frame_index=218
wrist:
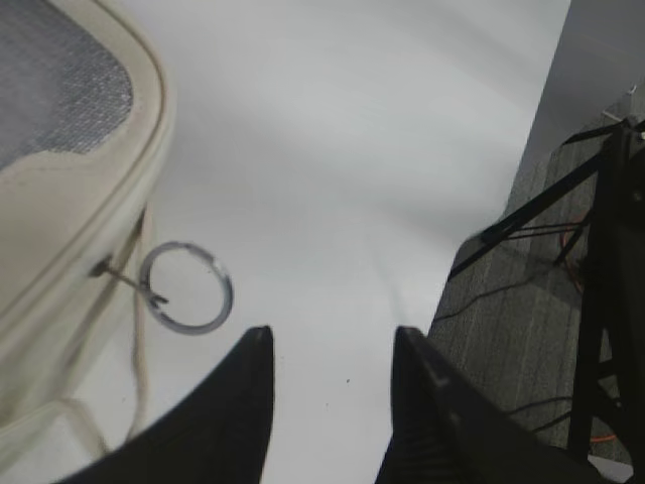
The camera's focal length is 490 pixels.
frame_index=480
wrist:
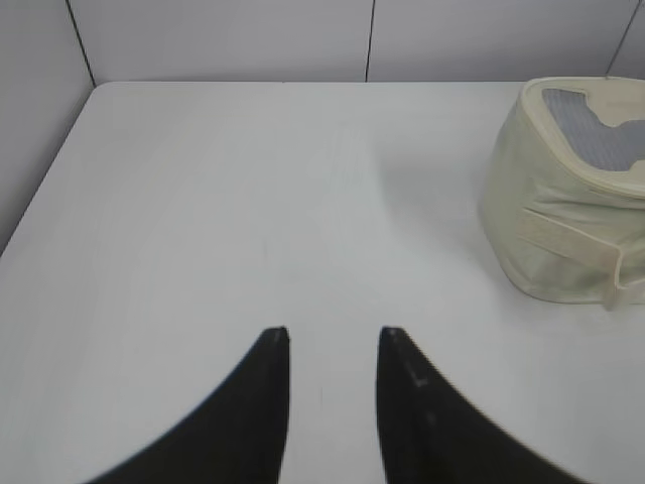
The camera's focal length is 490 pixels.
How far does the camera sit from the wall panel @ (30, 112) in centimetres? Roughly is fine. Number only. 52
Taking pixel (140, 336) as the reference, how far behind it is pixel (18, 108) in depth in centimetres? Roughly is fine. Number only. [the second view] 11
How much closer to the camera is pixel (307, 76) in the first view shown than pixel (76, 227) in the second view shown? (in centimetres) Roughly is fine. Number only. 14
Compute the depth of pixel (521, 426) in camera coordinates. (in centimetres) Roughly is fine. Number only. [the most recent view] 34
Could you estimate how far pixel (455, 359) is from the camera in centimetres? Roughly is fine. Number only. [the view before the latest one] 123
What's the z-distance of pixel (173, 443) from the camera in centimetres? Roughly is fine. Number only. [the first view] 7
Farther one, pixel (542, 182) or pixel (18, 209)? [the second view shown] pixel (18, 209)
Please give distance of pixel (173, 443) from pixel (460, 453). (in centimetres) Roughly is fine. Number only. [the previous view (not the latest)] 4
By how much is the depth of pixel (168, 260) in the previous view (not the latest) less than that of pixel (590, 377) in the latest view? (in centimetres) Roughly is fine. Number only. 13
